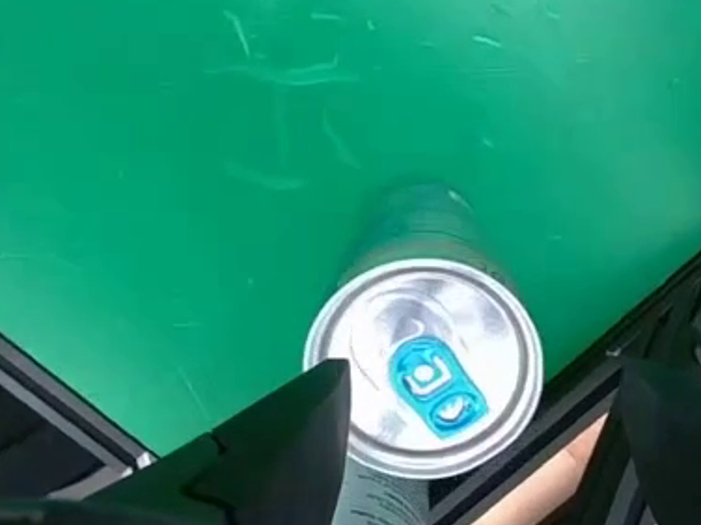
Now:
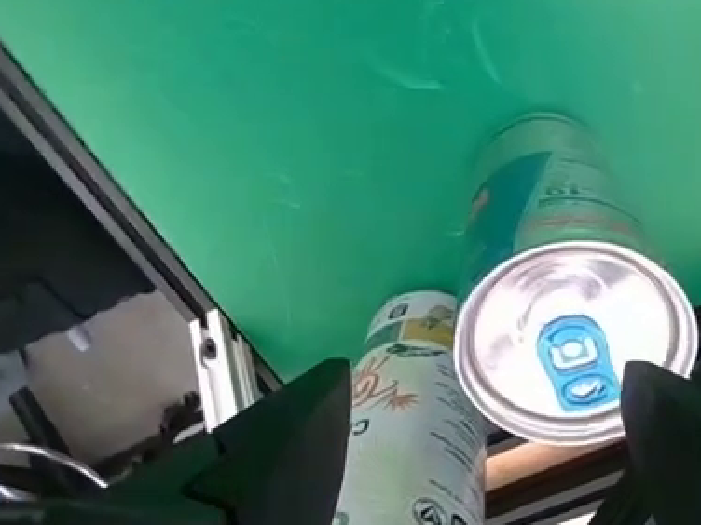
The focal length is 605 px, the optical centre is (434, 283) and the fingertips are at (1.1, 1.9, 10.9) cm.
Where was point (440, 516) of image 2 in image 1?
out of view
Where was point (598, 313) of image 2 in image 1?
[440, 330]
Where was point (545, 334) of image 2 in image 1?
[394, 362]
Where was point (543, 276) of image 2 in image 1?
[382, 306]
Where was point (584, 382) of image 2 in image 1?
[448, 404]
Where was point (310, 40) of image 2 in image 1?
[177, 167]
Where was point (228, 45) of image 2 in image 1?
[101, 190]
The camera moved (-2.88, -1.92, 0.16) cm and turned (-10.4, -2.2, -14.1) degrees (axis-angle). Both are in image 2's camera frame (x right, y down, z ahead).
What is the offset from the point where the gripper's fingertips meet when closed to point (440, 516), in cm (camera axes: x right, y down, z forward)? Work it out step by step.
In image 1: out of view, so can't triangulate
Depth by eye ≈ 16.7 cm
Right of the camera = (x − centre x) × depth ÷ focal length = (440 − 434) × 16.7 ÷ 605 = 0.2 cm
Down from the camera = (y − centre y) × depth ÷ focal length = (516 − 283) × 16.7 ÷ 605 = 6.4 cm
From the fingertips = (right, down, depth) − fingertips = (0.2, 6.4, 16.7) − (1.1, 1.9, 10.9) = (-0.9, 4.5, 5.8) cm
Is that point where the fingertips would close? no
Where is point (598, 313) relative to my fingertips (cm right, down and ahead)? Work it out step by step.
In image 1: (440, 330)
Lens distortion: small
Corrected for the turn = (440, 330) rotated by (10.4, 2.2, 14.1) degrees = (465, 224)
Shift in x = 465 − 598 = -133 px
Pixels from centre = 465 − 434 = 31 px
Depth = (focal length × move right − pixels from centre × move ahead) ÷ shift = (605 × (-2.88) − 31 × 0.16) ÷ (-133) = (-1742.4 − 4.96) ÷ (-133) = -1747.36 ÷ (-133) = 13.1 cm
Right of the camera = (x − centre x) × depth ÷ focal length = (598 − 434) × 13.1 ÷ 605 = 3.6 cm
Down from the camera = (y − centre y) × depth ÷ focal length = (313 − 283) × 13.1 ÷ 605 = 0.6 cm
From the fingertips = (right, down, depth) − fingertips = (3.6, 0.6, 13.1) − (1.1, 1.9, 10.9) = (2.5, -1.3, 2.2) cm
Is that point where the fingertips would close? no
